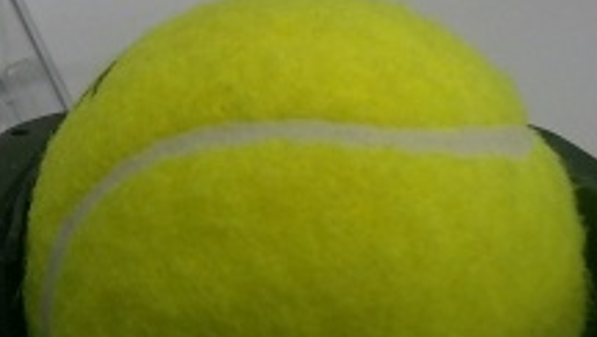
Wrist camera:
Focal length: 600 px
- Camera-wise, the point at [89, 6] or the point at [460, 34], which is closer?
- the point at [89, 6]
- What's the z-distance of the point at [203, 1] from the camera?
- 27.3 centimetres
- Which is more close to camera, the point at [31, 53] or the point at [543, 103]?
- the point at [31, 53]
